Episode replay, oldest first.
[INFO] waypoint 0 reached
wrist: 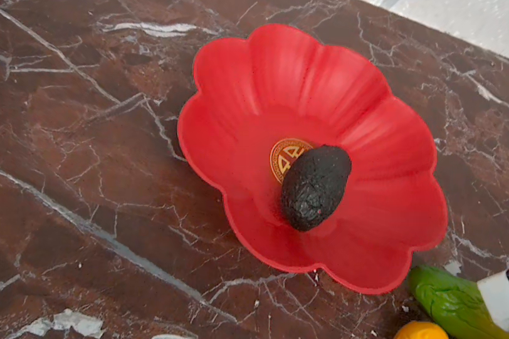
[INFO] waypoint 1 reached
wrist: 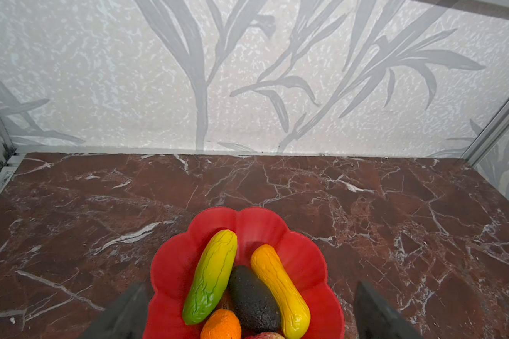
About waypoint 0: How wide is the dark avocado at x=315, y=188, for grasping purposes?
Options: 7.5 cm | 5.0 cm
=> 5.0 cm
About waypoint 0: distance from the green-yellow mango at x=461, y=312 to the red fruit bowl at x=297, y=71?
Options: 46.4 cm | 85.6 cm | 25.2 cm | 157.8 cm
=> 25.2 cm
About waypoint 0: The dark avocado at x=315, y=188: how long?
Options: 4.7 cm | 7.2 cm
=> 7.2 cm
